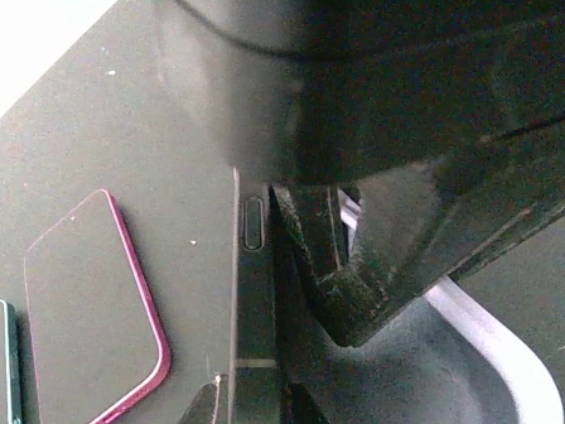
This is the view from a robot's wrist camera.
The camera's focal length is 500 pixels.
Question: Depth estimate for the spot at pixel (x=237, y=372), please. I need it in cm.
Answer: 8.0 centimeters

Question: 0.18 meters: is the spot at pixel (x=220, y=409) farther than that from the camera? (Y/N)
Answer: N

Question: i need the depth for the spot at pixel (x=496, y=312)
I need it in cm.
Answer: 16.0 centimeters

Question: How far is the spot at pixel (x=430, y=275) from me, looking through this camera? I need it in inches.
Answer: 2.9 inches

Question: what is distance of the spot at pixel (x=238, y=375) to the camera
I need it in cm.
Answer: 8.0 centimeters

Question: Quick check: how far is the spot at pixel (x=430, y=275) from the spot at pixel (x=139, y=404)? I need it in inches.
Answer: 6.7 inches

